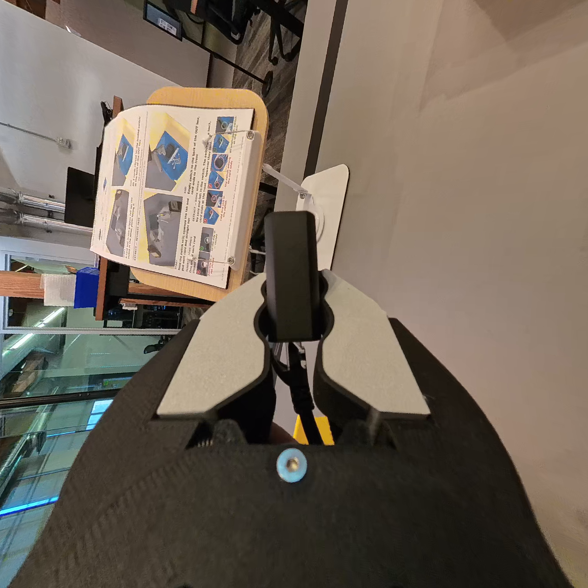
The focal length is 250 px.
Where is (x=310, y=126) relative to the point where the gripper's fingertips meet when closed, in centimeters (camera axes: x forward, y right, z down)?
(42.4, 3.7, -37.5)

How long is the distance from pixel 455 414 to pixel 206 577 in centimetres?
6.0

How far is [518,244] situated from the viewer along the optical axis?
229 millimetres

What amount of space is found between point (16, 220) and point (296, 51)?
12.579 feet

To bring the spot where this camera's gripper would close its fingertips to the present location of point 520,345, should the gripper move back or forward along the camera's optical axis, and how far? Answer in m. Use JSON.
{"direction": "forward", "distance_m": 0.079}

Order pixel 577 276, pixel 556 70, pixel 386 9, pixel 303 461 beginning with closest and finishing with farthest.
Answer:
1. pixel 303 461
2. pixel 577 276
3. pixel 556 70
4. pixel 386 9

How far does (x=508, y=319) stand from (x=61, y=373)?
6.208 m

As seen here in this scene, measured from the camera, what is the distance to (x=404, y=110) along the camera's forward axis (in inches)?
13.76

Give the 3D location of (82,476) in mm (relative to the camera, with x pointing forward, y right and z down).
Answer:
(51, -44, 38)

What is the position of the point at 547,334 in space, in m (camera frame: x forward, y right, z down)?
(0.207, 0.213, 0.034)

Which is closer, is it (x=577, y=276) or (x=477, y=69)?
(x=577, y=276)

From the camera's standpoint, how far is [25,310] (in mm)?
3549

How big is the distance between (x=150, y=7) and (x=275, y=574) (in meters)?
3.552

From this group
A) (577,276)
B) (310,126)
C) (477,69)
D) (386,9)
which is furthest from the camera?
(310,126)

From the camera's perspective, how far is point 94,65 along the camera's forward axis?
3.342 meters

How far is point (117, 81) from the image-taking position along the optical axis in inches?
137.35

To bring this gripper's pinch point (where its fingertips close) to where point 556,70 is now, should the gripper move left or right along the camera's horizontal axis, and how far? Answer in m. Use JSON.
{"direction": "right", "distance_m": 0.231}

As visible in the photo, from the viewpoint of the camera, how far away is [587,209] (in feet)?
0.638

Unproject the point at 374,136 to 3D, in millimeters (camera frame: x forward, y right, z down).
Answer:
(395, 128, -252)

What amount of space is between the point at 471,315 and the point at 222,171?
40.2 cm

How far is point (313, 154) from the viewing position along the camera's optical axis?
1.789 feet

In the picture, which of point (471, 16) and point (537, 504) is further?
point (471, 16)

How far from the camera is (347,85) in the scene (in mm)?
465

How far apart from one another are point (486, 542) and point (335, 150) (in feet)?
1.786

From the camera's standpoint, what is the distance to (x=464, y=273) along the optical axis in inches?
10.46

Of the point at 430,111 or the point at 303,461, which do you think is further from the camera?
the point at 430,111

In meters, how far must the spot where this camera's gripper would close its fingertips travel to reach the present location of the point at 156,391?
0.092
